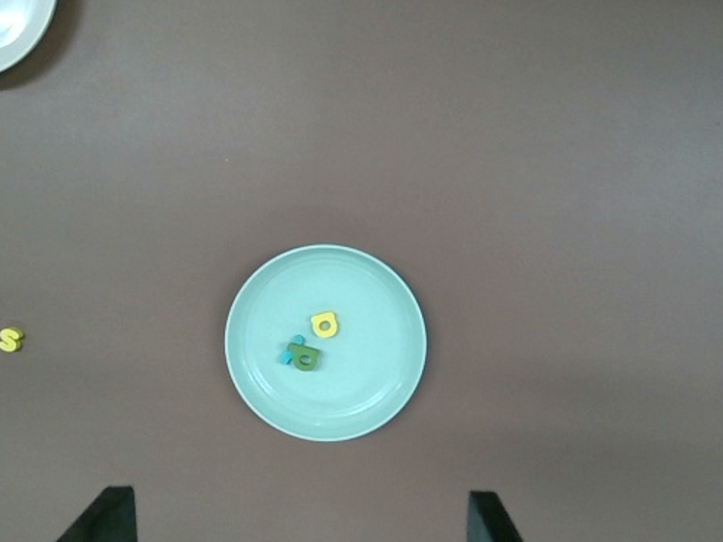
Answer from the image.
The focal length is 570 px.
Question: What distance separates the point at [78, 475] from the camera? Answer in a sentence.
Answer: The distance between the lens and the point at [78, 475] is 59.8 cm.

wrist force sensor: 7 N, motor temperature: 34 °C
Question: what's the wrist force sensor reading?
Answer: 7 N

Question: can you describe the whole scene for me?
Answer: a light turquoise plate sits on a plain brownish-grey surface, with a few small colourful letters on it in yellow, green and blue. a yellow s-shaped letter lies off to the left, and part of a white round object shows in the top left corner. two dark gripper fingers poke in at the bottom edge.

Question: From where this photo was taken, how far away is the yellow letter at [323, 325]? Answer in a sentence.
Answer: Seen from the camera, the yellow letter at [323, 325] lies at a depth of 57.0 cm.

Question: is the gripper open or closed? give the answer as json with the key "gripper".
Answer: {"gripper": "open"}

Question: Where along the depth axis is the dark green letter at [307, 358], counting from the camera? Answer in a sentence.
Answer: The dark green letter at [307, 358] lies at roughly 57.1 cm from the camera.

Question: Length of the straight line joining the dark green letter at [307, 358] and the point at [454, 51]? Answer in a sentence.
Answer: The segment joining the dark green letter at [307, 358] and the point at [454, 51] has a length of 33.0 cm.

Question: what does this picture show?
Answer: it shows a robot gripper's view of a pale turquoise plate with small colourful letters on it, on a brownish-grey surface.

